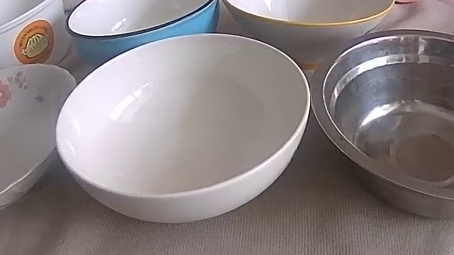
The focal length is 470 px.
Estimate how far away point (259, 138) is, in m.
0.301
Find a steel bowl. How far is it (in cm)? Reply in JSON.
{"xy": [438, 121], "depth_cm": 34.2}
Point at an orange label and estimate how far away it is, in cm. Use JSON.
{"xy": [33, 43], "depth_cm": 40.3}
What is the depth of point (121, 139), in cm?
31.3
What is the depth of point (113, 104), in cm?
32.0
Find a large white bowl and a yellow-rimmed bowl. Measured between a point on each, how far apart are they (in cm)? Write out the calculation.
Large white bowl: pixel (182, 124), depth ≈ 33.0 cm
Yellow-rimmed bowl: pixel (307, 0), depth ≈ 44.0 cm
Offset across the image ≈ 17.1 cm
Depth offset = 44.0 − 33.0 = 11.0 cm
Straight-line distance = √(offset across the image² + depth offset²) = √(17.1² + 11.0²) = 20.3 cm
